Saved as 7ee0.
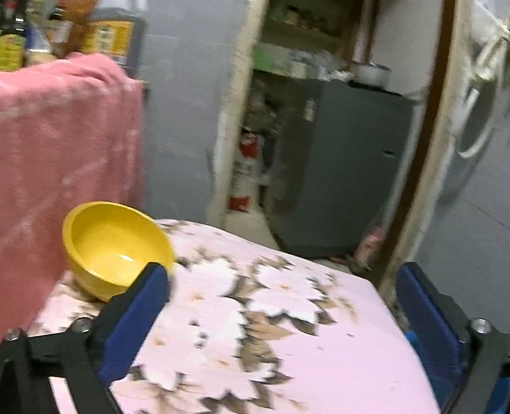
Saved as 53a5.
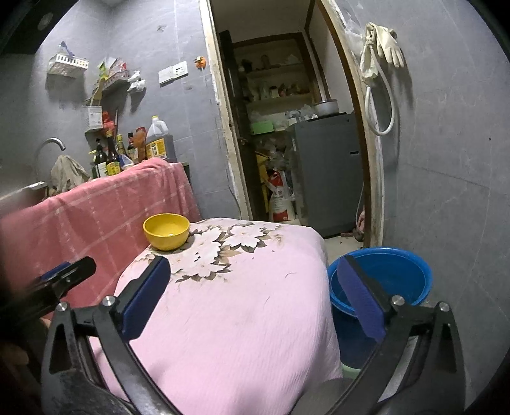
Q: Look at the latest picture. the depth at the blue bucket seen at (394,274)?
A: Seen from the camera, the blue bucket seen at (394,274) lies at a depth of 16.3 inches.
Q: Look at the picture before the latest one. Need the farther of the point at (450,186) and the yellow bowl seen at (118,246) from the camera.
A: Comparing the point at (450,186) with the yellow bowl seen at (118,246), the object at greater depth is the point at (450,186).
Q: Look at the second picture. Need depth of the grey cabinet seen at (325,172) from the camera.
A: The camera sees the grey cabinet seen at (325,172) at a depth of 48.1 inches.
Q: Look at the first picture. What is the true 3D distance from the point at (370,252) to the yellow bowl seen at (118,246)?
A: The actual distance between the point at (370,252) and the yellow bowl seen at (118,246) is close to 46.9 inches.
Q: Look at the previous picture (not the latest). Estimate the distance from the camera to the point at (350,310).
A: The point at (350,310) is at a depth of 14.8 inches.
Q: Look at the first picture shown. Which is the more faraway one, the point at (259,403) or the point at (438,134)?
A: For the point at (259,403) versus the point at (438,134), the deeper object is the point at (438,134).
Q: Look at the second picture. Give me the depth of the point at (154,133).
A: Seen from the camera, the point at (154,133) lies at a depth of 30.2 inches.
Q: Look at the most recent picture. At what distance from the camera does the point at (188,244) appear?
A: The z-distance from the camera to the point at (188,244) is 21.2 inches.
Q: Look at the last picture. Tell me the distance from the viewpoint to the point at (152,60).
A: The distance from the camera to the point at (152,60) is 31.0 inches.
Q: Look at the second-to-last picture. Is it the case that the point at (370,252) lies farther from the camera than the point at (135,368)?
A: yes
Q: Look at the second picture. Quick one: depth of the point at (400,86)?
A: From where the picture was taken, the point at (400,86) is about 22.1 inches away.
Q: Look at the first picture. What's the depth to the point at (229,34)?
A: The range from the camera to the point at (229,34) is 24.2 inches.
